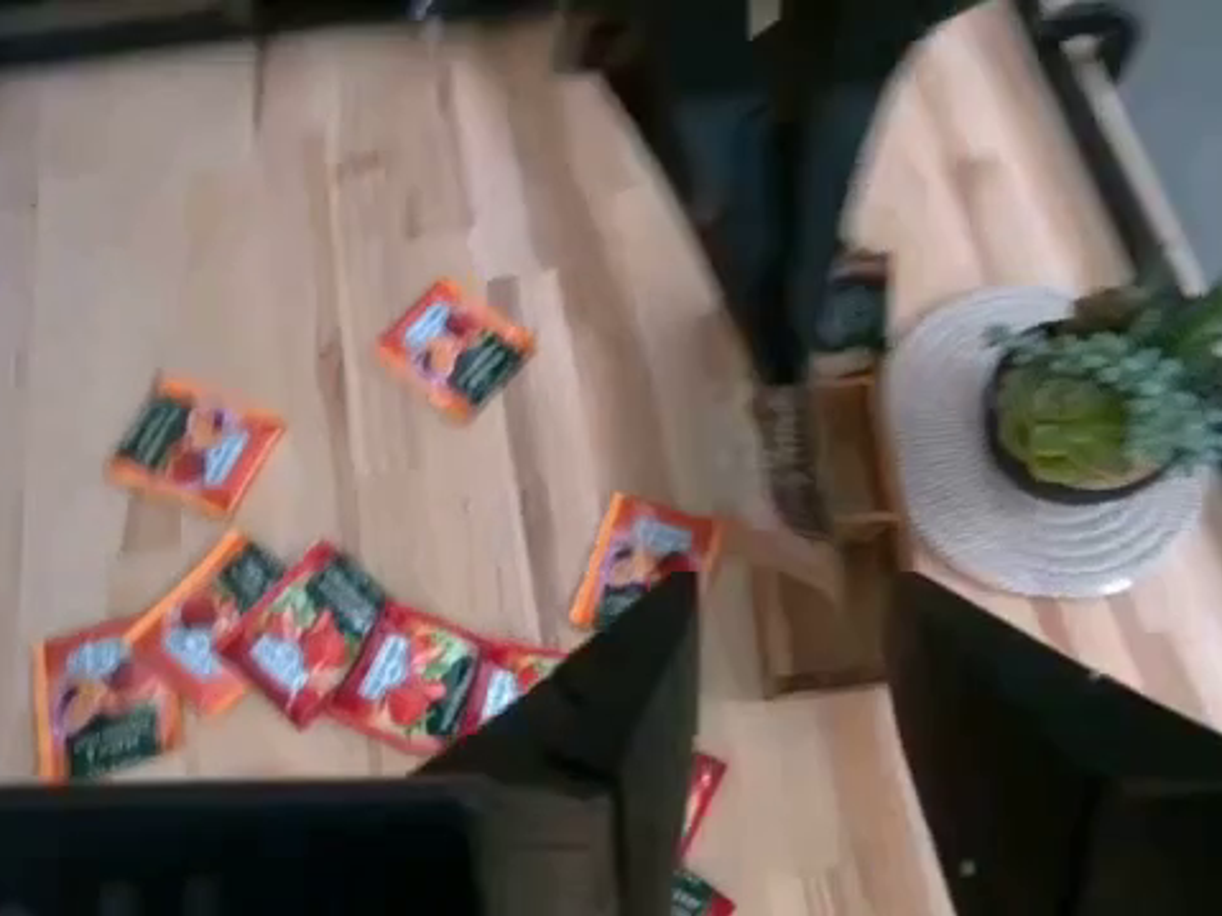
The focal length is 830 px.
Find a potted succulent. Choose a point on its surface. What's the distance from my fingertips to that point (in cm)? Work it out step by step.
Where the fingertips would meet: at (809, 599), depth ≈ 10.9 cm
Potted succulent: at (1105, 391), depth ≈ 39.9 cm
Ahead = object depth − fingertip depth = 39.9 − 10.9 = 29.0 cm
Right of the fingertips ≈ 17.1 cm
Down from the fingertips ≈ -5.1 cm
Distance = √(ahead² + right² + down²) = √(29.0² + 17.1² + (-5.1)²) = 34.1 cm
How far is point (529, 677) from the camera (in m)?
0.427
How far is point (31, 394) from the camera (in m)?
0.469
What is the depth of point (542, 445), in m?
0.476
